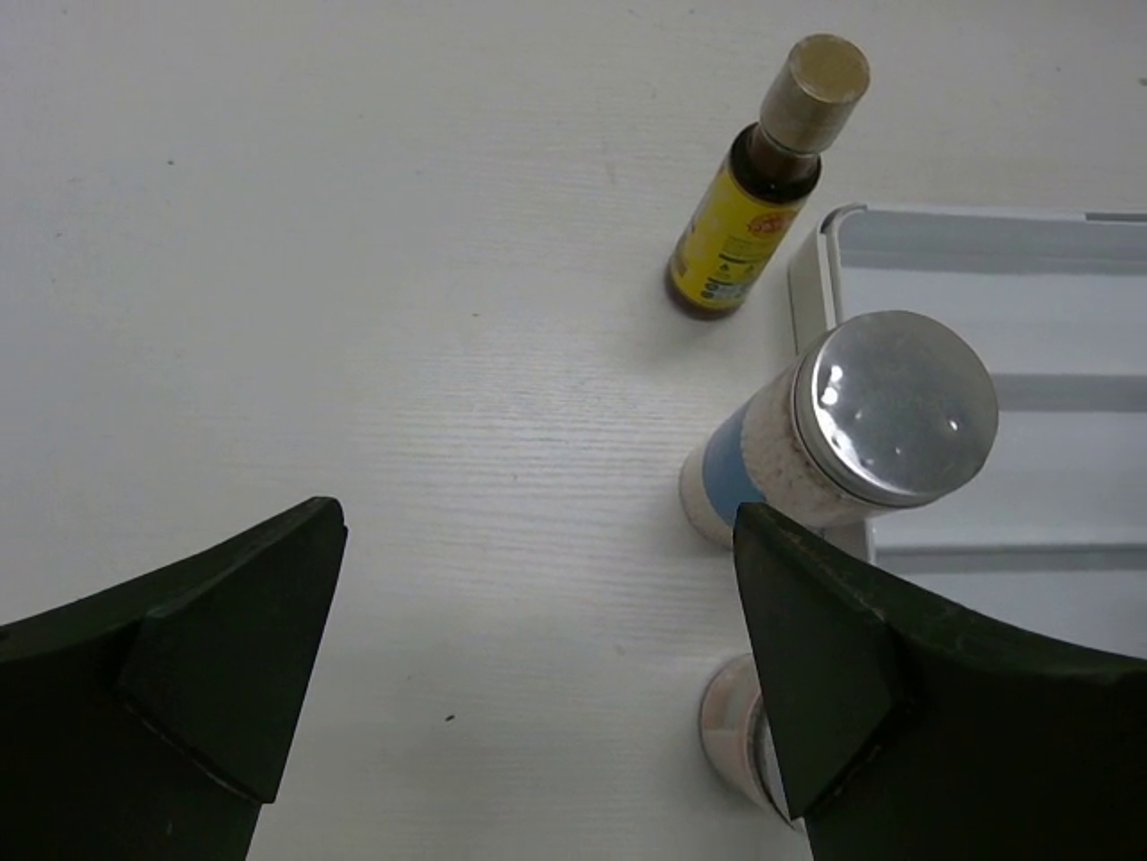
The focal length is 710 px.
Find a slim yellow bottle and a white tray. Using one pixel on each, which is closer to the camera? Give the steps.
Slim yellow bottle: at (766, 178), depth ≈ 26.1 cm
White tray: at (1036, 546), depth ≈ 33.7 cm
Compare the depths: 26.1 < 33.7
Closer: slim yellow bottle
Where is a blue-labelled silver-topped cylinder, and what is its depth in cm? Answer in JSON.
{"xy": [879, 422], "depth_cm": 19.5}
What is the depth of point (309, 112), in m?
0.38
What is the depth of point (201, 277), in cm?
34.8
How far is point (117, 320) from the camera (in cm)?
33.9
